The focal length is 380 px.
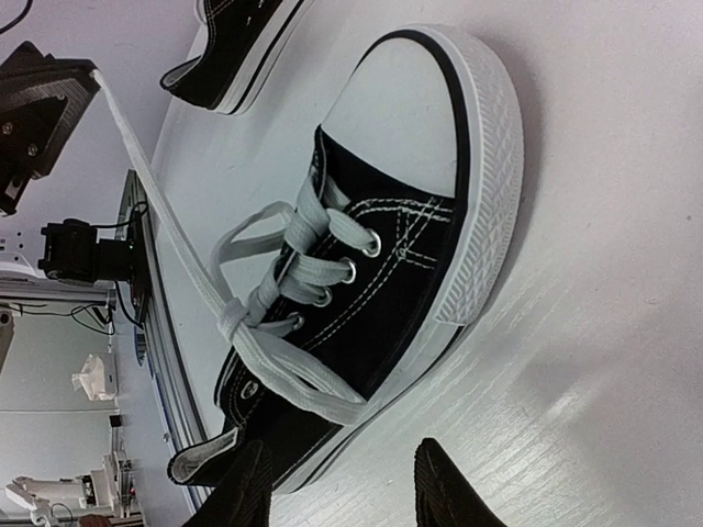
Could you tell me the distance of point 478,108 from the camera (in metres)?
0.097

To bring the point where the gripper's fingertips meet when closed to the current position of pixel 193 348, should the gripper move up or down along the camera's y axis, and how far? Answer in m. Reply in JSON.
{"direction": "down", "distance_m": 0.032}

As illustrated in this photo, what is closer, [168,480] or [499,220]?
[499,220]

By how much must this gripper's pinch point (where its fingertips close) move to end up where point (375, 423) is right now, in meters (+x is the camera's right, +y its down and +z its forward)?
(0.012, 0.021, 0.066)

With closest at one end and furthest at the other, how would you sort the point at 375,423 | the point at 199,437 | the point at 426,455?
1. the point at 426,455
2. the point at 375,423
3. the point at 199,437

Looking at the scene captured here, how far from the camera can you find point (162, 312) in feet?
1.394

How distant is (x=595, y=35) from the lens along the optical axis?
93mm

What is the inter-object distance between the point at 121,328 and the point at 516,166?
2.560 feet

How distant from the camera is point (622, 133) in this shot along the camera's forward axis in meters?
0.090

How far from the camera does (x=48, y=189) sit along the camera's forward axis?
54.5cm

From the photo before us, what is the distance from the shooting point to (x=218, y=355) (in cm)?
29.8

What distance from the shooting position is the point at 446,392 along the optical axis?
0.134 meters

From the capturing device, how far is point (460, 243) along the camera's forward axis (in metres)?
0.106

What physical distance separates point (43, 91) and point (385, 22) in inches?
7.08

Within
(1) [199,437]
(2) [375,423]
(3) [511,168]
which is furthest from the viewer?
(1) [199,437]

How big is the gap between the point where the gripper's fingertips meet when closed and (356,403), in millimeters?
34

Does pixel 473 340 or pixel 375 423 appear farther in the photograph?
pixel 375 423

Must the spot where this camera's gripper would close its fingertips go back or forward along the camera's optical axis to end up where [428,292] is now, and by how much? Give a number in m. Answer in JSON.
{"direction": "forward", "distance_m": 0.019}

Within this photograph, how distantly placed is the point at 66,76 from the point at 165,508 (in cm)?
56.5

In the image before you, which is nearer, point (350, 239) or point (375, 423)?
point (350, 239)

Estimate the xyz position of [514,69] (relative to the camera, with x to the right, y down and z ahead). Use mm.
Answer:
(63, -72, 118)

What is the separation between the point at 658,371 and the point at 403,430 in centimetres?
10.2

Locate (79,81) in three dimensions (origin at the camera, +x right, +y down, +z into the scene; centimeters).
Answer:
(-12.4, -8.5, 13.3)

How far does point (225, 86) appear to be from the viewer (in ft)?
0.862

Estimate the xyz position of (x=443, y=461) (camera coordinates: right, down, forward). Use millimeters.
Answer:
(23, 46, 78)

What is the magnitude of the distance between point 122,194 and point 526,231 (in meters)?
0.721

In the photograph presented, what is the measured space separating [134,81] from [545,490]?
0.682 m
